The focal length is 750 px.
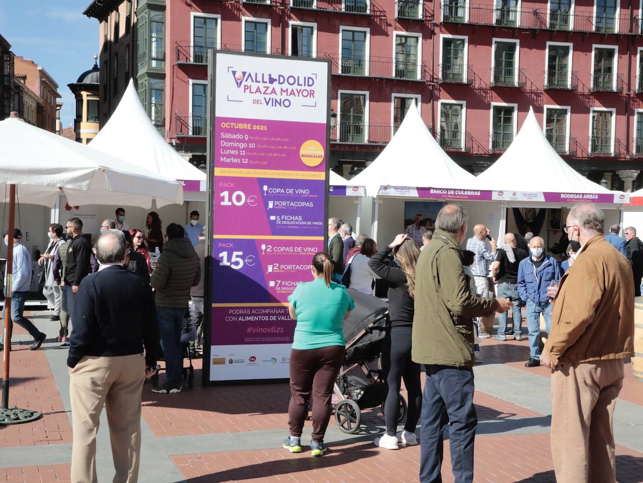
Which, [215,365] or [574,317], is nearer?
[574,317]

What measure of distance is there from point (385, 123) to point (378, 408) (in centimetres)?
3112

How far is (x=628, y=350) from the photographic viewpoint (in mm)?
4694

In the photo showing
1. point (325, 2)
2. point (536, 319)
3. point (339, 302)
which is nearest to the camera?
point (339, 302)

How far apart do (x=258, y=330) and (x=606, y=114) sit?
36574 millimetres

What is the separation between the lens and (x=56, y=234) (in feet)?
38.9

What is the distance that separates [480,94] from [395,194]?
22.8 meters

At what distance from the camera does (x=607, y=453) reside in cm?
472

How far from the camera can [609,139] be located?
40298 millimetres

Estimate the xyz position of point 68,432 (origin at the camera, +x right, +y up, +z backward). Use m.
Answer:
(-2.22, -1.67, -6.61)

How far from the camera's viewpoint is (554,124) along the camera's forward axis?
3983 centimetres

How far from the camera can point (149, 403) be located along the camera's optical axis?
7837 mm

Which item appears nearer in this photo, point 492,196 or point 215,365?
point 215,365

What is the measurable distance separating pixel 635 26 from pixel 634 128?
219 inches

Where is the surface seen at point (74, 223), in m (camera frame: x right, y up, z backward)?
(-3.40, 0.25, -10.37)

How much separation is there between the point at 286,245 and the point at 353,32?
31.1m

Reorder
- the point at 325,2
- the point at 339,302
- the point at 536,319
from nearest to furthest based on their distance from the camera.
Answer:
the point at 339,302 < the point at 536,319 < the point at 325,2

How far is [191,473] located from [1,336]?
7110 mm

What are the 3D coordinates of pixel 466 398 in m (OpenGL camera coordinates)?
(0.95, -1.02, -4.85)

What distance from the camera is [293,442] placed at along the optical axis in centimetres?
615

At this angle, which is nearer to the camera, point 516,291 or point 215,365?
point 215,365

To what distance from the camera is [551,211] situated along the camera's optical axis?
27651 mm

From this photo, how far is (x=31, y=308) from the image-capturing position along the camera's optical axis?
1560 cm
